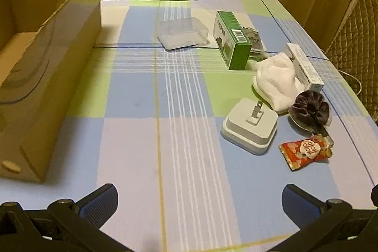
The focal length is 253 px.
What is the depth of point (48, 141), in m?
0.251
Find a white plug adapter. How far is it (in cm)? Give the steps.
Location: (249, 126)
Endpoints: (229, 113), (273, 137)
Size in pixels = sqrt((273 - 229)^2 + (137 - 113)^2) = 50 px
Physical size: about 6.3 cm
Depth = focal length * physical size / size in pixels = 253 * 6.3 / 50 = 31.9 cm
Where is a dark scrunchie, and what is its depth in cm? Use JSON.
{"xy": [310, 112], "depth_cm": 34.0}
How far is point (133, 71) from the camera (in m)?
0.386
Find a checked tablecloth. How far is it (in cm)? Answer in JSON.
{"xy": [173, 147], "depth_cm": 30.1}
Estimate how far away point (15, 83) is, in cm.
16.9
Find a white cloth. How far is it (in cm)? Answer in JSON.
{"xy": [277, 81], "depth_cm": 36.3}
